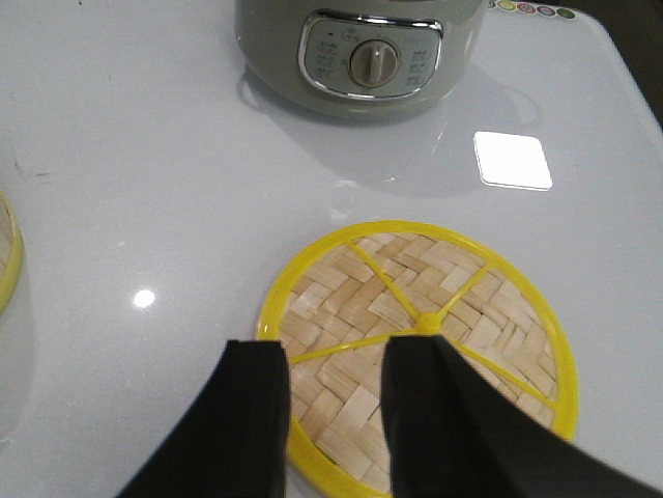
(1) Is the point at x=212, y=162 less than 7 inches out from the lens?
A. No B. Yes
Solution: A
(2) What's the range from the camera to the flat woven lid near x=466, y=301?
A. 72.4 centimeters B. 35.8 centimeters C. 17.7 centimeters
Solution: B
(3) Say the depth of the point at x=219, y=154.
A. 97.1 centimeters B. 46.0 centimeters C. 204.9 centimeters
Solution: B
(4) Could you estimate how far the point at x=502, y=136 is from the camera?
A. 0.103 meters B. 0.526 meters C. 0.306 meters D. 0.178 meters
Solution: B
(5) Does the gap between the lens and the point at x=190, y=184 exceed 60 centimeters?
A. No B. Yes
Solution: A
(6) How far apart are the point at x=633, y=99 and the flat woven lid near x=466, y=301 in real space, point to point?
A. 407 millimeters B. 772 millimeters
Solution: A
